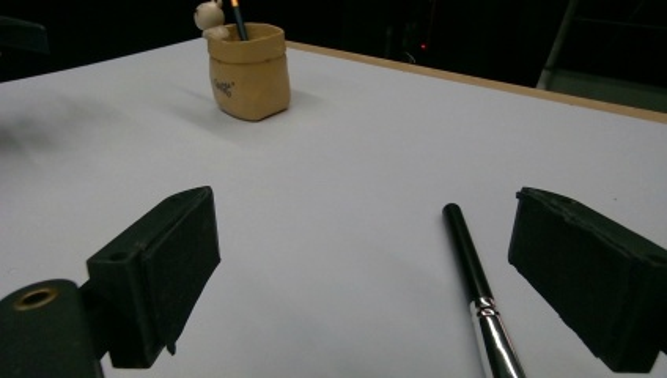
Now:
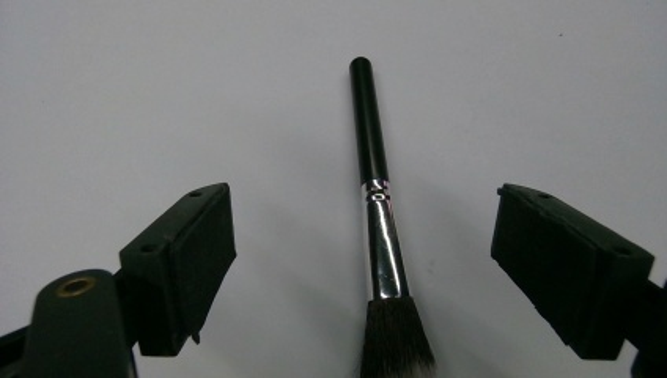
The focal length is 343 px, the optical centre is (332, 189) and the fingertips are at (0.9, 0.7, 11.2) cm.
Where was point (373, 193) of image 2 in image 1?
[483, 309]
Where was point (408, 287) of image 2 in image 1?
out of view
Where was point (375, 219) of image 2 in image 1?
[488, 333]
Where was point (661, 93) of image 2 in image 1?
out of view
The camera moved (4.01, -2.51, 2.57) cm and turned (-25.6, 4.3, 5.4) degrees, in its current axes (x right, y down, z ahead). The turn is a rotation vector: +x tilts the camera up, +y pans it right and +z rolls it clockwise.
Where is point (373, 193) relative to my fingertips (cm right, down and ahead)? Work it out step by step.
Same point in image 1: (483, 309)
Lens distortion: small
Corrected for the turn = (483, 309) rotated by (25.6, -4.3, -5.4) degrees = (450, 138)
Shift in x = 450 - 373 = 77 px
Pixels from centre = 450 - 332 = 118 px
Depth = (focal length × move right - pixels from centre × move ahead) / shift = (343 × 4.01 - 118 × 2.57) / 77 = (1375.43 - 303.26) / 77 = 1072.17 / 77 = 13.9 cm
Right of the camera = (x - centre x) × depth / focal length = (373 - 332) × 13.9 / 343 = 1.7 cm
Down from the camera = (y - centre y) × depth / focal length = (193 - 189) × 13.9 / 343 = 0.2 cm
From the fingertips = (right, down, depth) - fingertips = (1.7, 0.2, 13.9) - (0.9, 0.7, 11.2) = (0.8, -0.5, 2.7) cm
Between the fingers? no
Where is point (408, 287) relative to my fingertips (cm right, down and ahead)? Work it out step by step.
Same point in image 1: out of view, so can't triangulate
Estimated depth ≈ 11.9 cm
Right of the camera = (x - centre x) × depth / focal length = (408 - 332) × 11.9 / 343 = 2.6 cm
Down from the camera = (y - centre y) × depth / focal length = (287 - 189) × 11.9 / 343 = 3.4 cm
From the fingertips = (right, down, depth) - fingertips = (2.6, 3.4, 11.9) - (0.9, 0.7, 11.2) = (1.7, 2.7, 0.7) cm
Between the fingers? no
